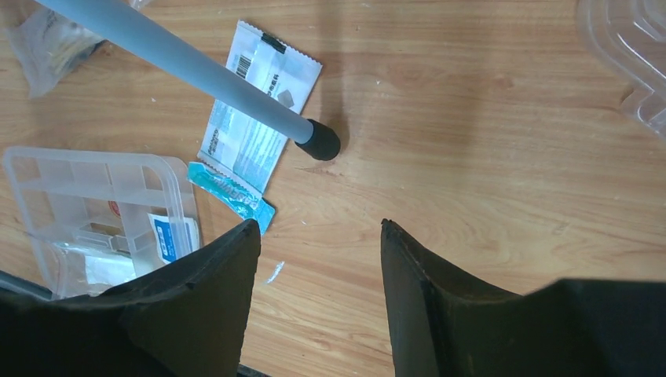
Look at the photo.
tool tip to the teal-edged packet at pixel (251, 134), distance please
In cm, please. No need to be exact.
The distance separating the teal-edged packet at pixel (251, 134) from the fingertips is 11 centimeters.
